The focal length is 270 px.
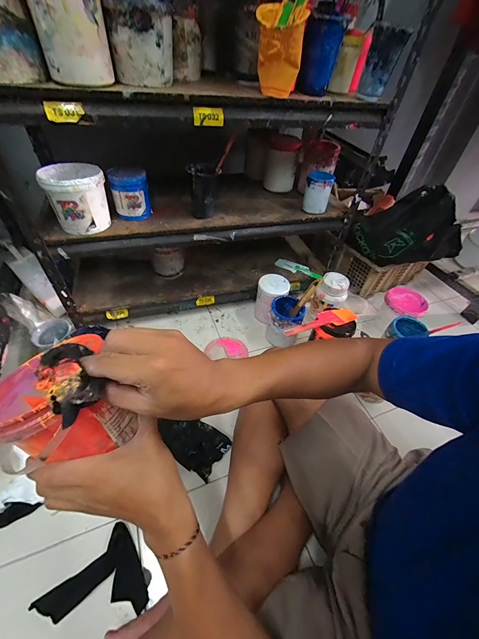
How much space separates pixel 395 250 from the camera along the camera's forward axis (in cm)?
87.7

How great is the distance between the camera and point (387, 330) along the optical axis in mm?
802

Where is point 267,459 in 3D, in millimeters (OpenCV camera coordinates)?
(53, 269, 519)

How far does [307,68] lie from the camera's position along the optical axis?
58.4cm

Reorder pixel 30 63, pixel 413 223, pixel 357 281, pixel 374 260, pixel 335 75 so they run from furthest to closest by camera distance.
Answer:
pixel 357 281
pixel 374 260
pixel 413 223
pixel 335 75
pixel 30 63

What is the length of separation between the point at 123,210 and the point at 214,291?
1.137 feet

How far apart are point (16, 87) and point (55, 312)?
1.795ft

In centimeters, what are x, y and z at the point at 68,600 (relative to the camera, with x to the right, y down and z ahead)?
(-28.9, 47.5, 45.6)

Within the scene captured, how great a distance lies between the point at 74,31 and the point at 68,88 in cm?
7.6

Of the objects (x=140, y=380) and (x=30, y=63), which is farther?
(x=30, y=63)

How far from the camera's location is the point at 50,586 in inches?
18.39

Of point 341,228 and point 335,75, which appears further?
point 341,228

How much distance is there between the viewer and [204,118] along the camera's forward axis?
1.755ft

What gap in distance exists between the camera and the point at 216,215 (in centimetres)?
76.3

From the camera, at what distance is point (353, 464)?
1.579 ft

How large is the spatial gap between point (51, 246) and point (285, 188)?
0.729m

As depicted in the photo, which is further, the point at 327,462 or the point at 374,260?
the point at 374,260

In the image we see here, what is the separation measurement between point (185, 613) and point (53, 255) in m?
0.697

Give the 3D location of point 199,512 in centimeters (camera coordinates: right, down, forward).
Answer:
(-8.2, 39.7, 55.5)

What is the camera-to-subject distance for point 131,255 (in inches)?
37.26

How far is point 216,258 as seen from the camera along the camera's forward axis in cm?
104.1

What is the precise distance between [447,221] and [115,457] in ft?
3.334

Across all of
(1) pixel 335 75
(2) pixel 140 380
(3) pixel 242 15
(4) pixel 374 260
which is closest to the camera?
(2) pixel 140 380
